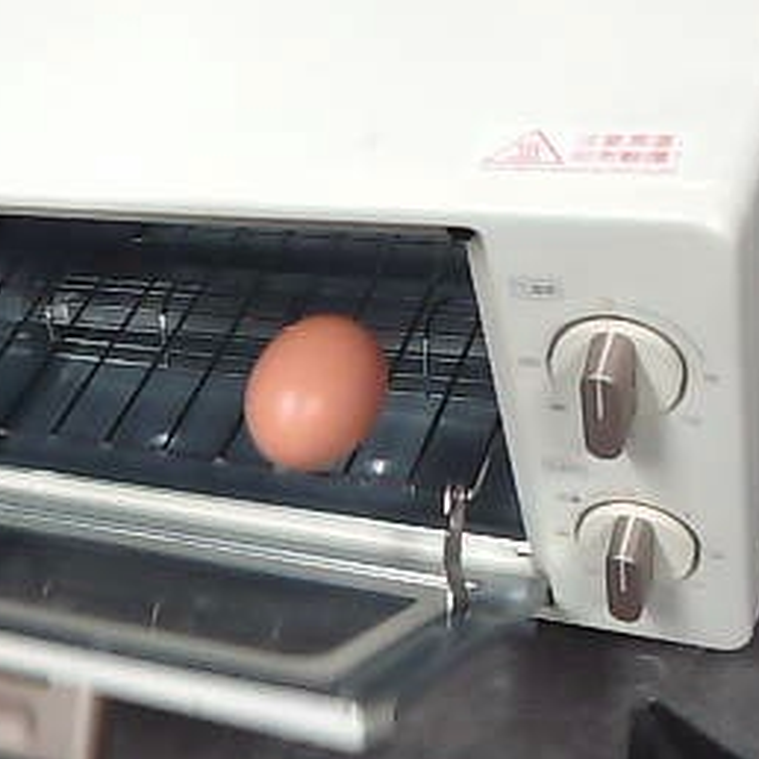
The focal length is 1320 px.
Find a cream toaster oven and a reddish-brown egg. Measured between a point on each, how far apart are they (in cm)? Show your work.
Cream toaster oven: at (372, 27), depth ≈ 40.6 cm
Reddish-brown egg: at (313, 389), depth ≈ 41.8 cm
Gap across the image ≈ 11.2 cm
Depth gap = 41.8 − 40.6 = 1.2 cm
Distance = √(gap across the image² + depth gap²) = √(11.2² + 1.2²) = 11.3 cm
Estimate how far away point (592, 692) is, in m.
0.462
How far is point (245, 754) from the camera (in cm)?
47.8
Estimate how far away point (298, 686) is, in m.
0.347
